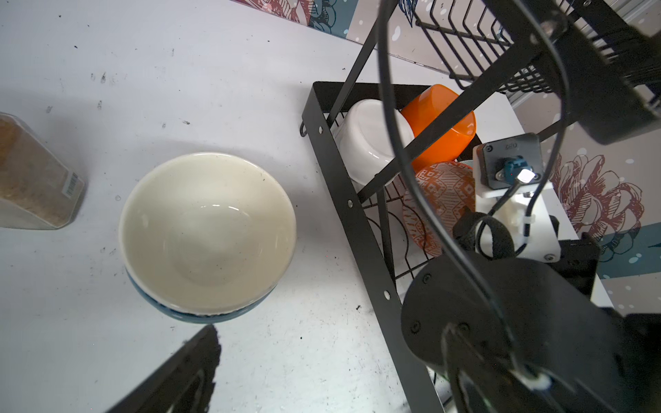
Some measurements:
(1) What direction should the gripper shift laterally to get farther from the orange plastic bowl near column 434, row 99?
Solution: left
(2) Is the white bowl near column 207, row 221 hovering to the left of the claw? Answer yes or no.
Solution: yes
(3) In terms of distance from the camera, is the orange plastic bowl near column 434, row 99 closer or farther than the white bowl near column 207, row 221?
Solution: farther
